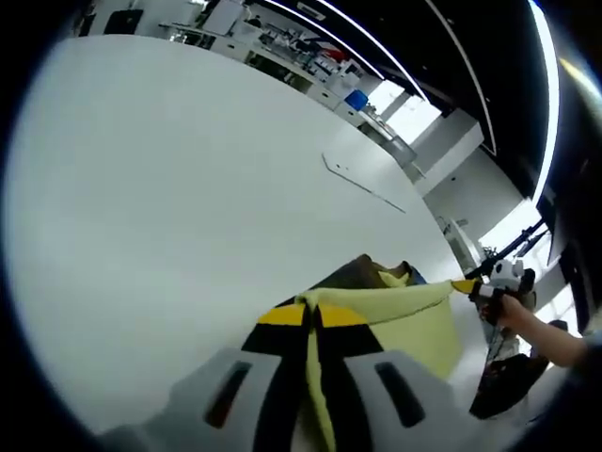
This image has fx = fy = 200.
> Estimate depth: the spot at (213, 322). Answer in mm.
105 millimetres
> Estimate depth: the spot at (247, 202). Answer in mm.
186 millimetres
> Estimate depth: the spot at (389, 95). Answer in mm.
5416 millimetres
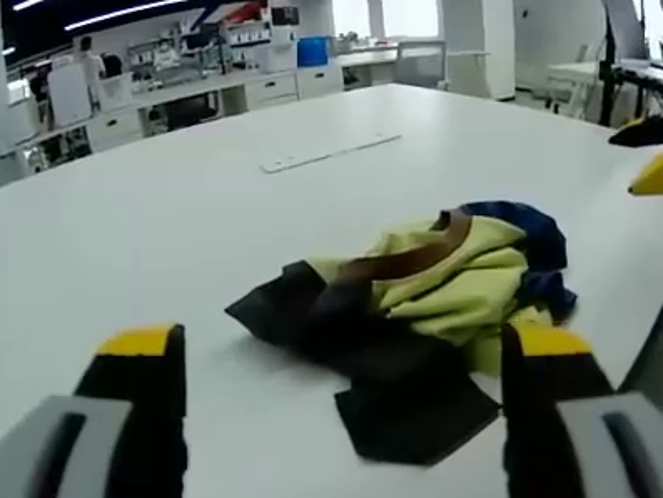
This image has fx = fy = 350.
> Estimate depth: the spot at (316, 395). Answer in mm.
236 millimetres
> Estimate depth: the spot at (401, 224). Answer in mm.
409 millimetres
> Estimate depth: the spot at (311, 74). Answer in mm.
2416 millimetres
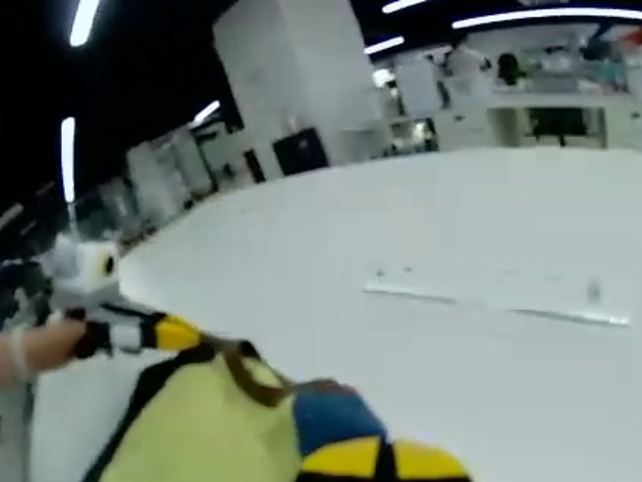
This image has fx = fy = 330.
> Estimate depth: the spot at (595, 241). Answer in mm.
274 millimetres
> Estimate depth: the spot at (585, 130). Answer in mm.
1998 millimetres
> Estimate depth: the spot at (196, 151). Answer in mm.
5732 millimetres
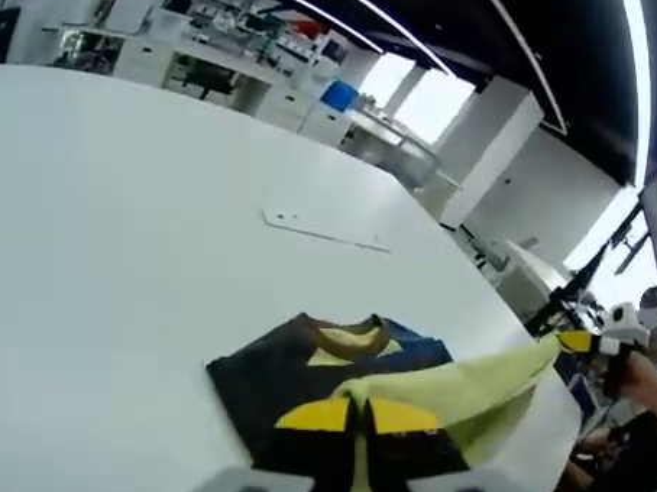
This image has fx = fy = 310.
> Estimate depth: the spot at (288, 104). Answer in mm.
2214 millimetres
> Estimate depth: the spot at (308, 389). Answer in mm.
264 millimetres
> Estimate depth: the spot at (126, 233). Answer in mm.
300 millimetres
